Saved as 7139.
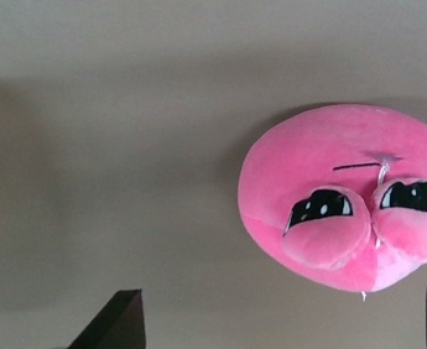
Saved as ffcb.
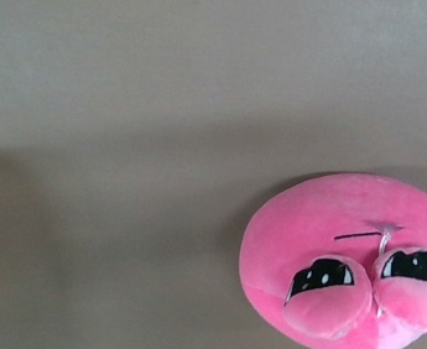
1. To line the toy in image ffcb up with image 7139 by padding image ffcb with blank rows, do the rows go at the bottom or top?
Bottom
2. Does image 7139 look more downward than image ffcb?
Yes
